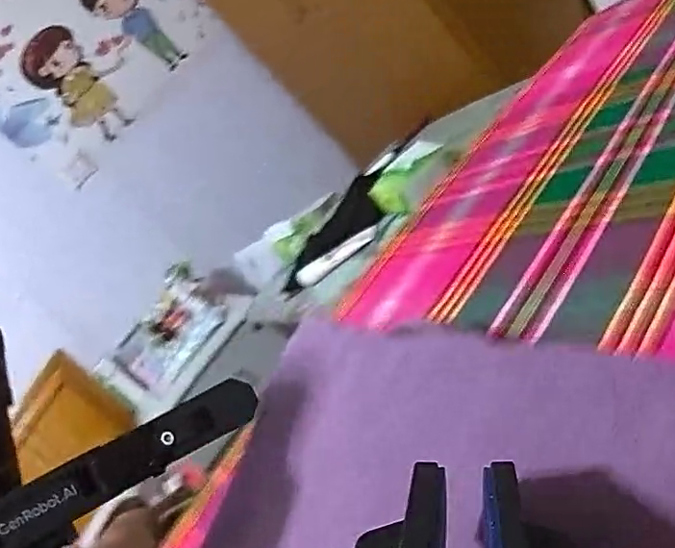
### Any idea how far point (229, 183) is from point (164, 339) (feet)? Just the number.
1.9

### How far back from the lens is point (5, 178) (feet)? Just the number.
5.2

### Guess how far point (119, 71) is from the lens. Use feet. Just the number.
5.7

### Could you estimate how much farther point (229, 183) is from the camera than point (287, 330) (feet)? Just the number.
1.6

